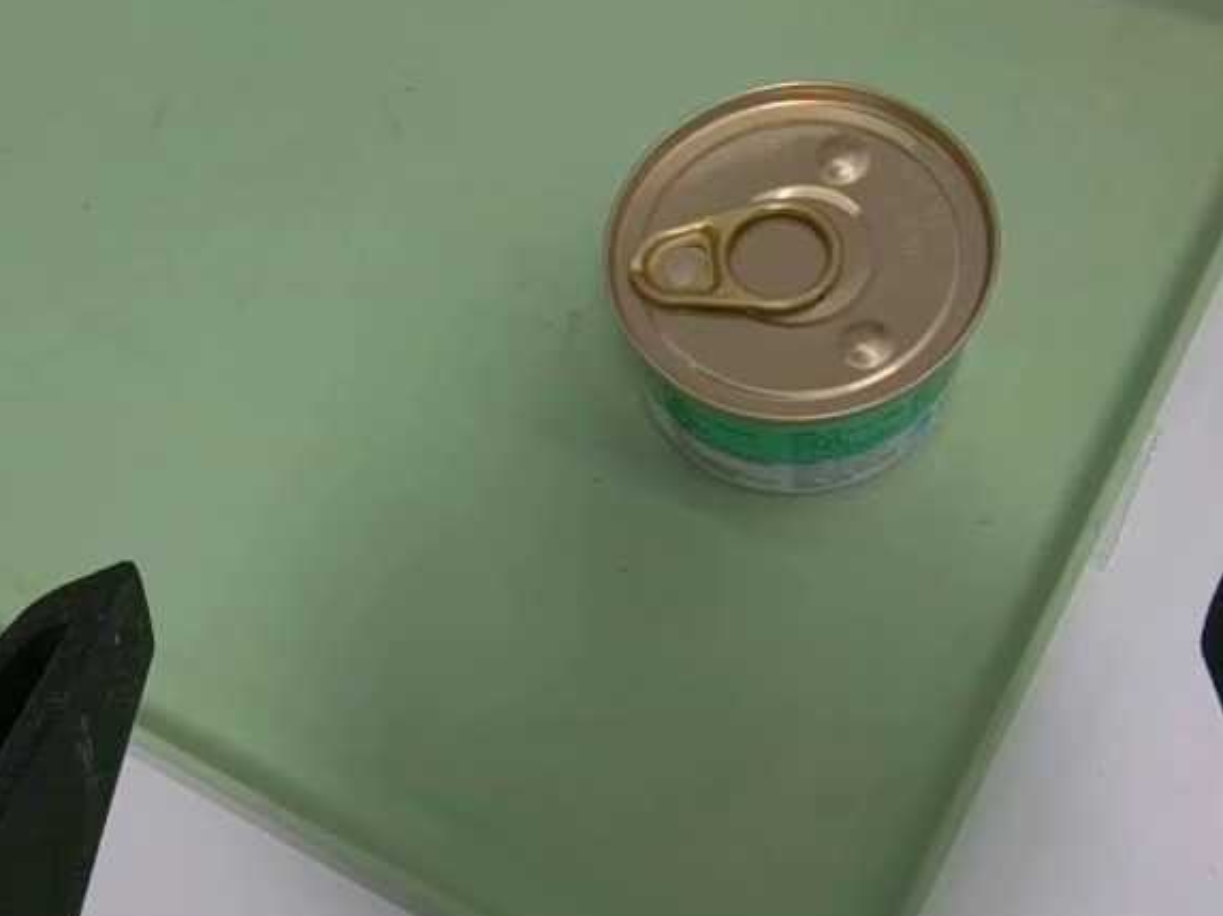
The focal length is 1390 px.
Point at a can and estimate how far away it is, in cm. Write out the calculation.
Location: (803, 223)
Edge pixels: (633, 345), (995, 221)
Size in pixels = sqrt((995 - 633)**2 + (345 - 221)**2) = 383 px
True size ~ 6.4 cm
Depth = focal length * true size / size in pixels = 1390 * 6.4 / 383 = 23.2 cm
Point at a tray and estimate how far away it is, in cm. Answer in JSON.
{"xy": [16, 223], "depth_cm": 30.8}
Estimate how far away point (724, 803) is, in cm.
24.8
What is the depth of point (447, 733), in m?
0.259
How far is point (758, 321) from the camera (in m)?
0.235
